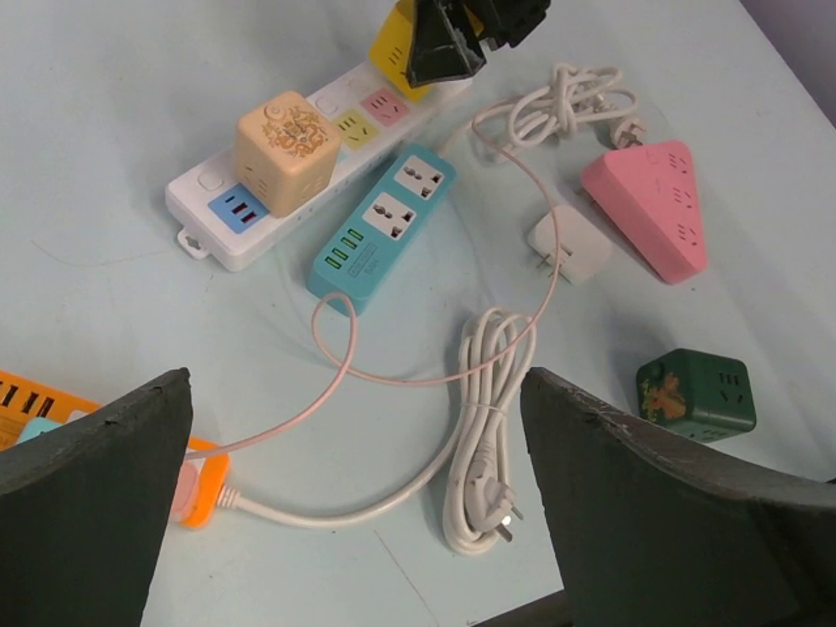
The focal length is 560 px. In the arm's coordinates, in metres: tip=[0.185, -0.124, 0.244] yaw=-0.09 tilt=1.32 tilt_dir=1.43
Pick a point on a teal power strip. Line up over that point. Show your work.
Teal power strip: at (358, 257)
Where the gripper would land: (281, 502)
Offset right in the image ≈ 0.044 m
Offset up in the image ≈ 0.170 m
Image right, in the arm's axes = (cos(yaw), sin(yaw)) = (cos(-0.09), sin(-0.09)) = (0.996, -0.090)
Image up, in the arm's axes = (-sin(yaw), cos(yaw)) = (0.090, 0.996)
Move = offset right × image right + offset up × image up = 0.044 × (0.996, -0.090) + 0.170 × (0.090, 0.996) = (0.059, 0.165) m
Target = tip + move = (0.185, -0.124) + (0.059, 0.165) = (0.244, 0.041) m
Distance to move = √(0.059² + 0.165²) = 0.175 m
Lined up to begin with (within 0.02 m)? 0.175 ≥ 0.02, so no
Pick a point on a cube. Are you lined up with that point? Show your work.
Cube: at (692, 384)
Where the gripper would land: (281, 502)
Offset right in the image ≈ 0.285 m
Offset up in the image ≈ 0.080 m
Image right, in the arm's axes = (cos(yaw), sin(yaw)) = (cos(-0.09), sin(-0.09)) = (0.996, -0.090)
Image up, in the arm's axes = (-sin(yaw), cos(yaw)) = (0.090, 0.996)
Move = offset right × image right + offset up × image up = 0.285 × (0.996, -0.090) + 0.080 × (0.090, 0.996) = (0.291, 0.054) m
Target = tip + move = (0.185, -0.124) + (0.291, 0.054) = (0.476, -0.070) m
Distance to move = √(0.291² + 0.054²) = 0.296 m
Lined up (within 0.02 m)? 0.296 ≥ 0.02, so no
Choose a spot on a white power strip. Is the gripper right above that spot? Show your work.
White power strip: at (378, 120)
Where the gripper would land: (281, 502)
Offset right in the image ≈ 0.061 m
Offset up in the image ≈ 0.307 m
Image right, in the arm's axes = (cos(yaw), sin(yaw)) = (cos(-0.09), sin(-0.09)) = (0.996, -0.090)
Image up, in the arm's axes = (-sin(yaw), cos(yaw)) = (0.090, 0.996)
Move = offset right × image right + offset up × image up = 0.061 × (0.996, -0.090) + 0.307 × (0.090, 0.996) = (0.088, 0.300) m
Target = tip + move = (0.185, -0.124) + (0.088, 0.300) = (0.273, 0.176) m
Distance to move = √(0.088² + 0.300²) = 0.313 m
Lined up (within 0.02 m)? 0.313 ≥ 0.02, so no
